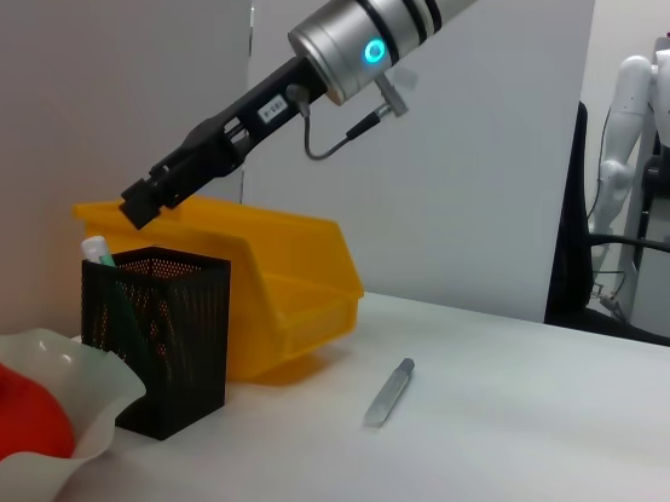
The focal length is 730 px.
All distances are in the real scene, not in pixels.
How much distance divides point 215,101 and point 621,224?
6.241ft

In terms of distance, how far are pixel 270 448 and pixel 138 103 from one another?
410mm

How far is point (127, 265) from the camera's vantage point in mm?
523

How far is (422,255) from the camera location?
2.981ft

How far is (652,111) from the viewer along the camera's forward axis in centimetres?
223.0

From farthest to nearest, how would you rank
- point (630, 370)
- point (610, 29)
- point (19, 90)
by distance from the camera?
point (610, 29) → point (630, 370) → point (19, 90)

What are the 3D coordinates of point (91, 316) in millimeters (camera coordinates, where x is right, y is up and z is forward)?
(-159, -43, 486)

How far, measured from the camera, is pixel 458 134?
0.87 m

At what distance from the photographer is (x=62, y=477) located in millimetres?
357

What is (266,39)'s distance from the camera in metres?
0.91

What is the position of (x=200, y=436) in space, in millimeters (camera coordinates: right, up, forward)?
(-89, -123, 488)

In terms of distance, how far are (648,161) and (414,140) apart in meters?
1.65

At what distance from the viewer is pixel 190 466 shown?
0.45 metres

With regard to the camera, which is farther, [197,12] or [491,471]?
[197,12]

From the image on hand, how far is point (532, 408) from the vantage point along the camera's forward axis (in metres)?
0.58

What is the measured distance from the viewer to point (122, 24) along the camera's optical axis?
0.70m

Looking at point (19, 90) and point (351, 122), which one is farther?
point (351, 122)

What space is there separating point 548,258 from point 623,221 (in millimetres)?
1712

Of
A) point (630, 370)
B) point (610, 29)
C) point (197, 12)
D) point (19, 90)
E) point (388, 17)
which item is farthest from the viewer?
point (610, 29)

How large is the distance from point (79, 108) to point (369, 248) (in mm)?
394

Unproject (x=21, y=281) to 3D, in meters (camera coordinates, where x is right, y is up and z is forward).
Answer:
(-0.270, -0.026, 0.641)

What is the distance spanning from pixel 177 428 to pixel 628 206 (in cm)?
219.6

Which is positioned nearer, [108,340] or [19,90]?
[108,340]
